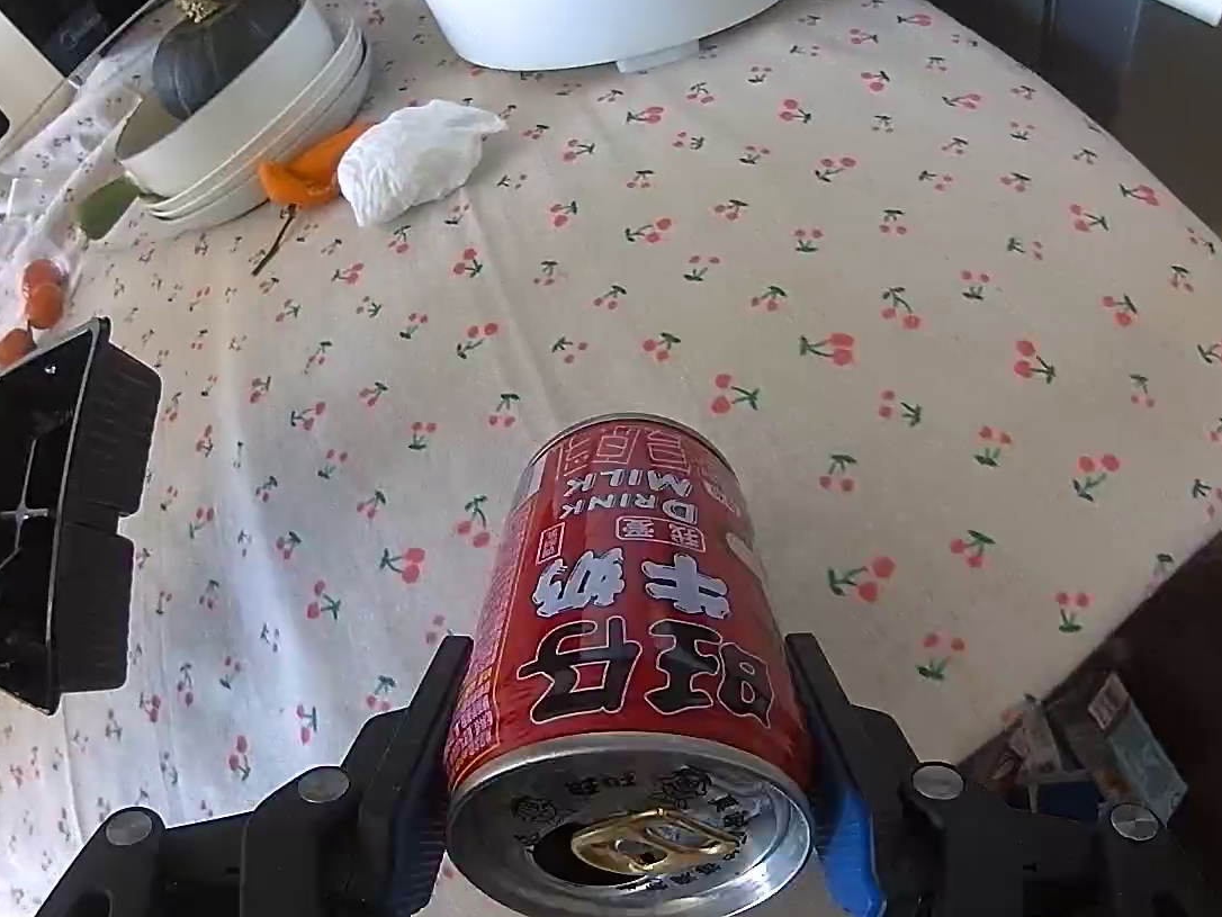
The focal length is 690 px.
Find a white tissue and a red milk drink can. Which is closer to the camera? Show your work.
White tissue: pixel (423, 153), depth ≈ 27.1 cm
Red milk drink can: pixel (629, 753), depth ≈ 7.4 cm
Compare the depths: 7.4 < 27.1
Answer: red milk drink can
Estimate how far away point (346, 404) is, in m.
0.255
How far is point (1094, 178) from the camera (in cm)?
20.9
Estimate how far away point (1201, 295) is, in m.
0.178
